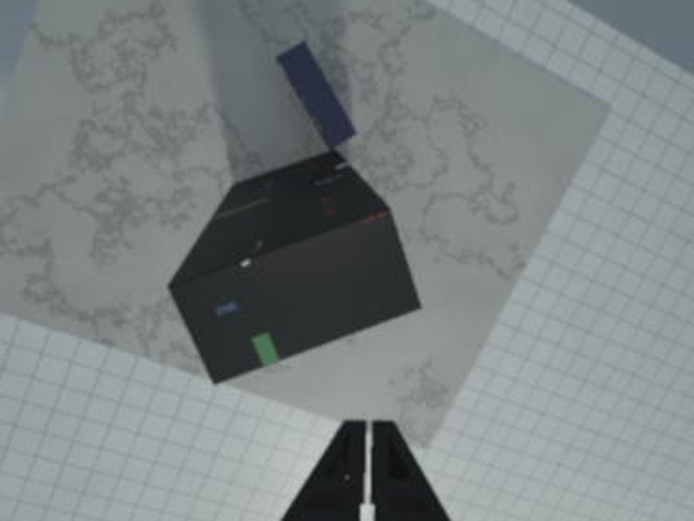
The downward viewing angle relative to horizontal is 71 deg.
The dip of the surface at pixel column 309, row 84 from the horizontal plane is 0 deg.
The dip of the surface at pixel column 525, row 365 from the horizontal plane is 0 deg.
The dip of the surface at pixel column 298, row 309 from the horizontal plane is 0 deg.
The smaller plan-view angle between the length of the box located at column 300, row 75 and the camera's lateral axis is 60 deg.
